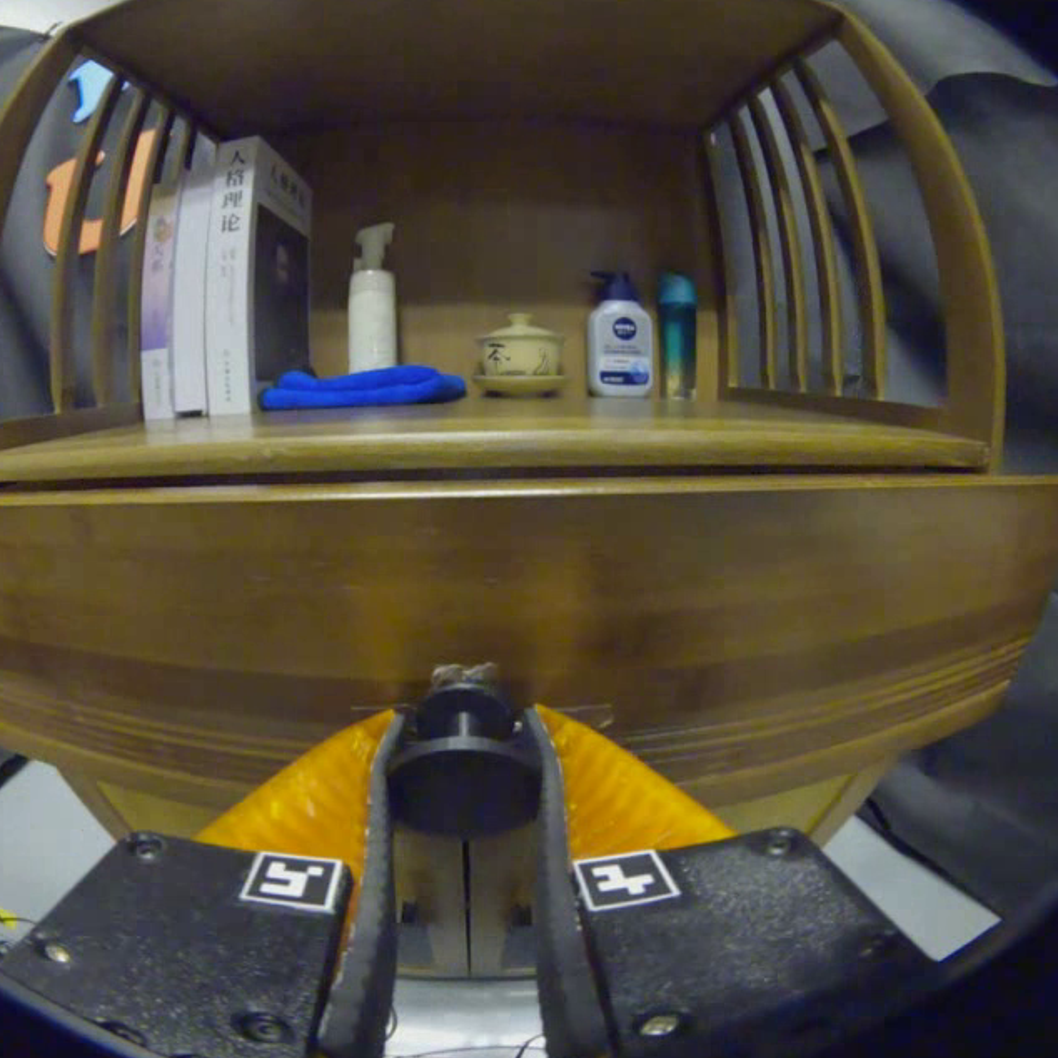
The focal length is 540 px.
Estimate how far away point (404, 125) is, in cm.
43.3
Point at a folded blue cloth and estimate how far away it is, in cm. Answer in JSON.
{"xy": [366, 386], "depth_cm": 38.1}
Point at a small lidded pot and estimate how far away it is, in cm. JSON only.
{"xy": [519, 349], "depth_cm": 43.6}
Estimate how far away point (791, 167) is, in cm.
29.3
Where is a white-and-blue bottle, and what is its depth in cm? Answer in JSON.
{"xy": [619, 337], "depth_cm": 46.8}
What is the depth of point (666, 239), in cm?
46.8
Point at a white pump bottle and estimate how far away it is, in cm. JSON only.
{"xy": [372, 304], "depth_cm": 45.4}
